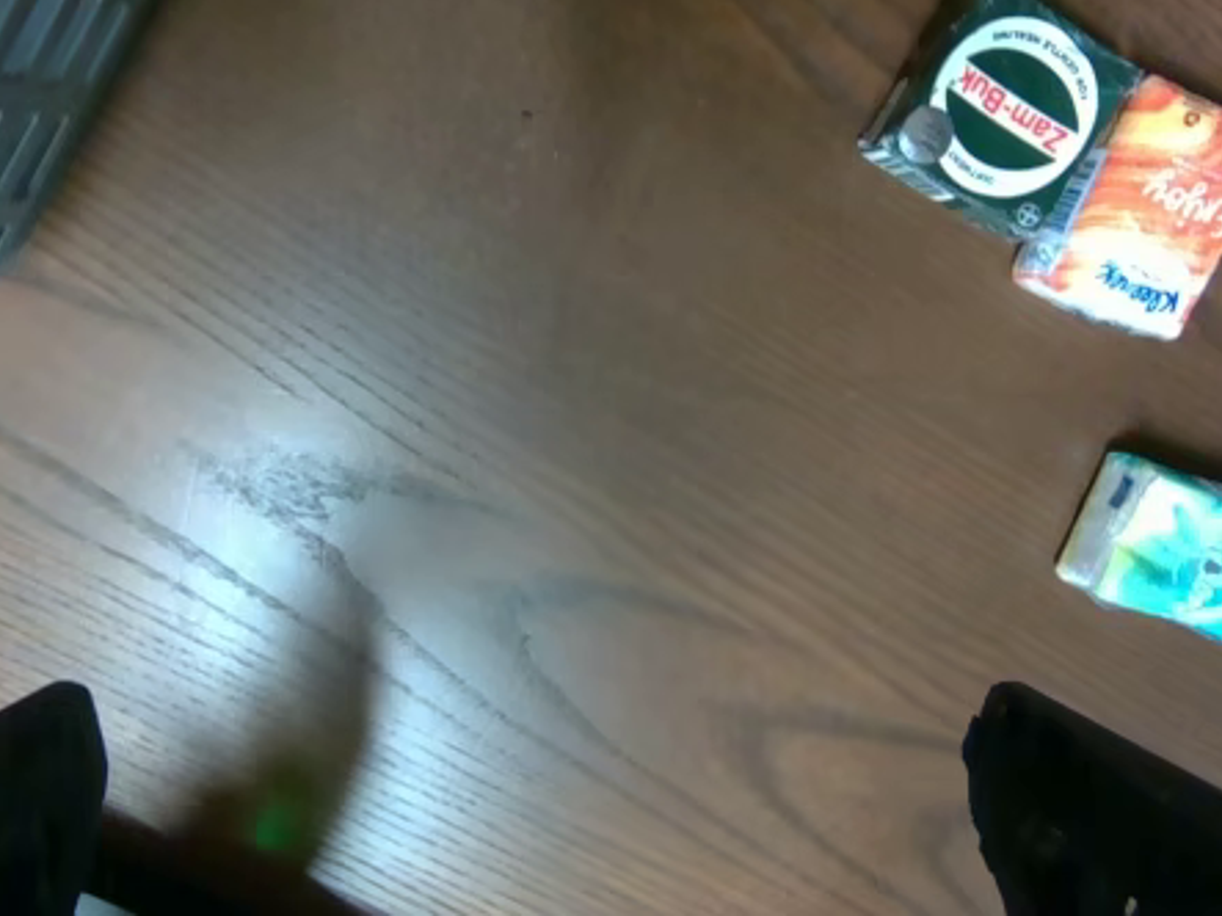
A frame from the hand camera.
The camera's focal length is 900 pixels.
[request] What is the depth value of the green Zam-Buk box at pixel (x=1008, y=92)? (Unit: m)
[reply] Roughly 0.29 meters.
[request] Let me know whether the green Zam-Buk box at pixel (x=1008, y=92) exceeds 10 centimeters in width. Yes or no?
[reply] No.
